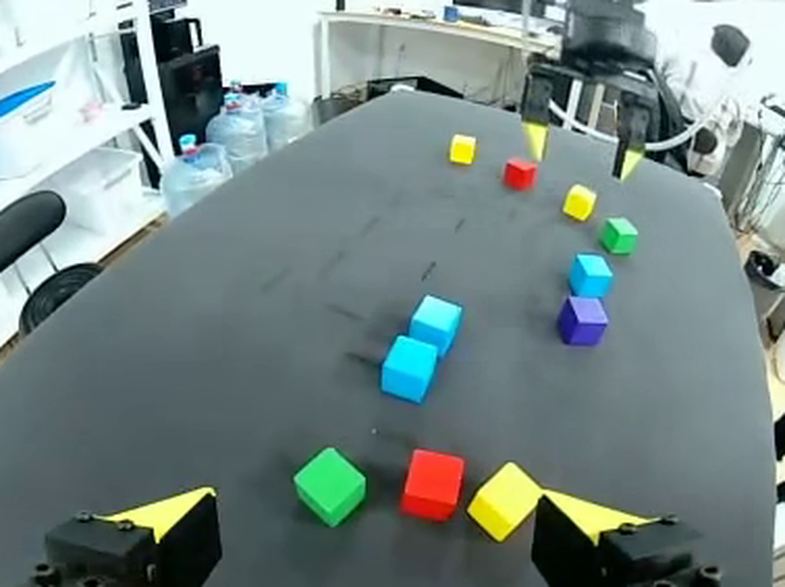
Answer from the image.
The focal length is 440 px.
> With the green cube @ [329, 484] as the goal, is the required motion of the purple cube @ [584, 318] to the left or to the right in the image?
left
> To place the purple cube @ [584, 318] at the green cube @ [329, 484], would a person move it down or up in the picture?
down
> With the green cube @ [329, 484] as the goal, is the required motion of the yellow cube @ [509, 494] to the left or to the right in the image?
left
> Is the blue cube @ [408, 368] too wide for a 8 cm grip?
nope
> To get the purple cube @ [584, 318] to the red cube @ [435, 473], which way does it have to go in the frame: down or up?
down
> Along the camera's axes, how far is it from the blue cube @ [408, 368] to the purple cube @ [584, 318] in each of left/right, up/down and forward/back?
right 14.7 cm, up 3.6 cm, forward 3.6 cm
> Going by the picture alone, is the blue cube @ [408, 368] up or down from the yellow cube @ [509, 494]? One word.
up
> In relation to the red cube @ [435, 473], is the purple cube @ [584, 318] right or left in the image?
right
